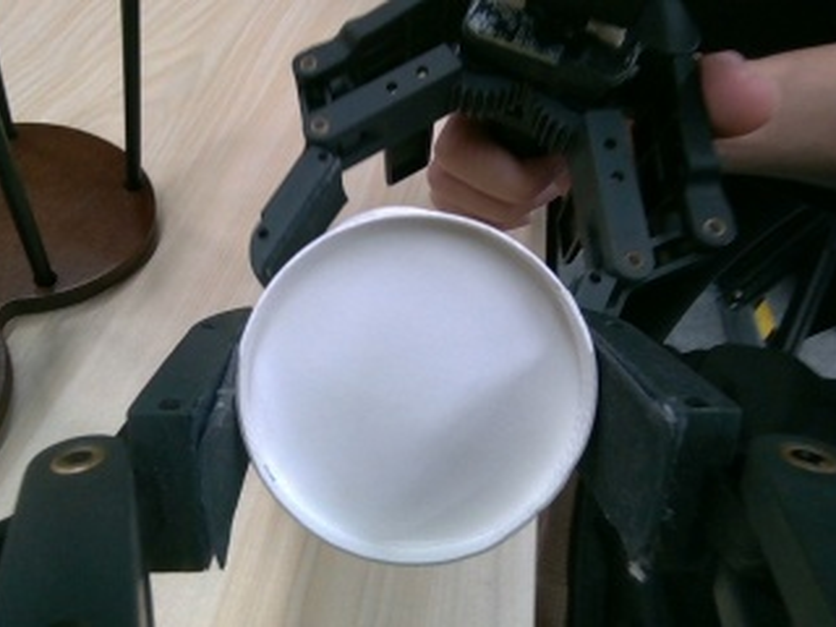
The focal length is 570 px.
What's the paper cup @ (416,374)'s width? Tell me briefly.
About 5.2 centimetres.

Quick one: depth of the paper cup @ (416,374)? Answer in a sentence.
I'd say 8.5 centimetres.

